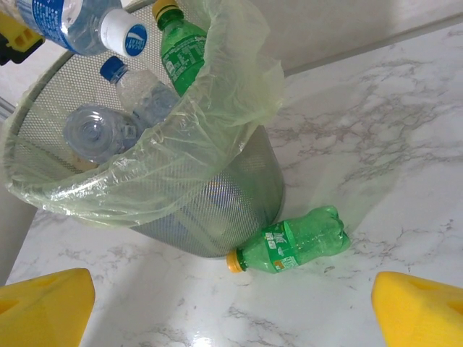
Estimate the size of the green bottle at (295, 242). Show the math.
Physical size ≈ 15.8 cm
Opposite edges: (229, 268), (343, 224)
Apparent size = √((343 - 229)² + (268 - 224)²) = 122 px
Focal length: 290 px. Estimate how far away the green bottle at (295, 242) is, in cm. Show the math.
Depth = focal length × physical size / apparent size = 290 × 15.8 / 122 = 37.6 cm
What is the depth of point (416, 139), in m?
0.41
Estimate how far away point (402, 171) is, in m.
0.40
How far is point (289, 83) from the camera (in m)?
0.57
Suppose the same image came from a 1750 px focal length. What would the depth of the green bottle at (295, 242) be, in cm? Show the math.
Depth = focal length × physical size / apparent size = 1750 × 15.8 / 122 = 226.6 cm
